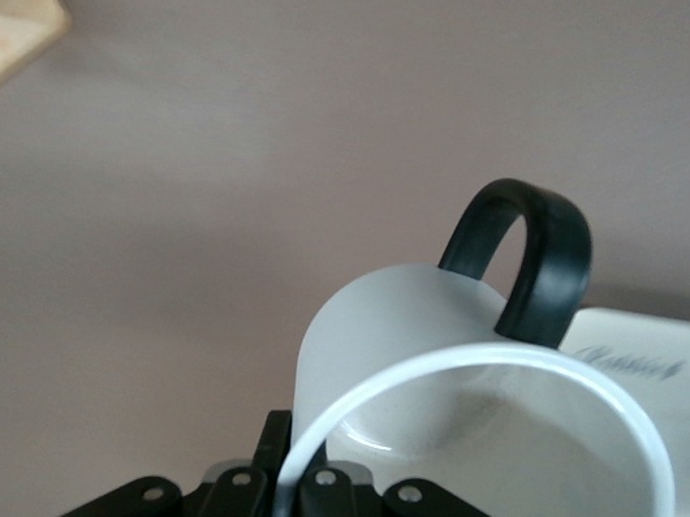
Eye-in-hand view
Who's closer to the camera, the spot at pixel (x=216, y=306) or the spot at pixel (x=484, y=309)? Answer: The spot at pixel (x=484, y=309)
